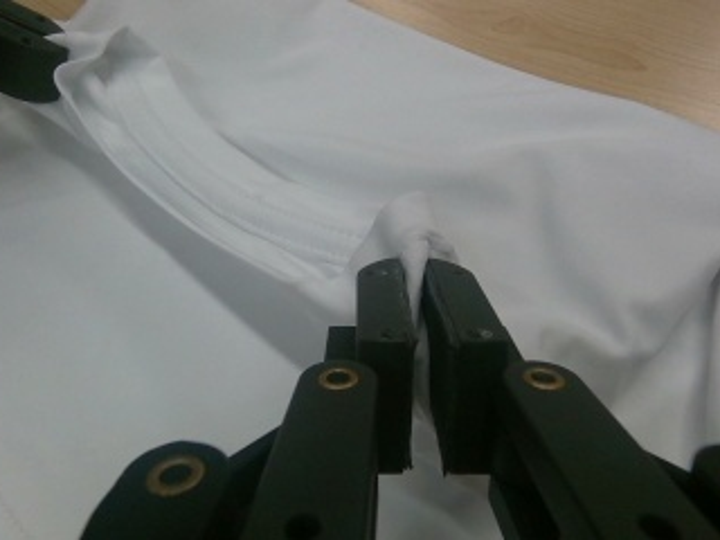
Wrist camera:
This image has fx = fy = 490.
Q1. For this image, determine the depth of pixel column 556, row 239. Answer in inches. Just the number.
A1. 4.6

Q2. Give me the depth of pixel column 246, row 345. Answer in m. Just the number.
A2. 0.127

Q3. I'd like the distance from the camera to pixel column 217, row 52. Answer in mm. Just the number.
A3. 206

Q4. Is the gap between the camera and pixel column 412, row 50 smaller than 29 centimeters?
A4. yes

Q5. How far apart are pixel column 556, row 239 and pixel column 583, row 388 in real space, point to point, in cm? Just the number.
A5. 5.7

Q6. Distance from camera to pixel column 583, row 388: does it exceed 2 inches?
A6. yes

